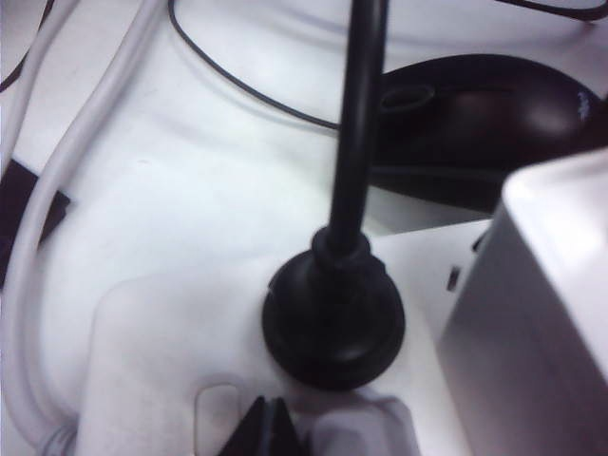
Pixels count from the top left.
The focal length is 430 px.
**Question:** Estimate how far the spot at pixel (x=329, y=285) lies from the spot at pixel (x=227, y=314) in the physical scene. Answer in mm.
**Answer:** 35 millimeters

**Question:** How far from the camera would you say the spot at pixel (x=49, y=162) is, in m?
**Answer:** 0.179 meters

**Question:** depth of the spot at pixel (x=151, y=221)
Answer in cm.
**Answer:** 16.6 centimeters

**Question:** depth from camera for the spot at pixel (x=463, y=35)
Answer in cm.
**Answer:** 20.7 centimeters

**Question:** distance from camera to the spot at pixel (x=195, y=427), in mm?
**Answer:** 95 millimeters

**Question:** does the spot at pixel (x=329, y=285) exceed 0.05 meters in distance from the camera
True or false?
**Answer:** true

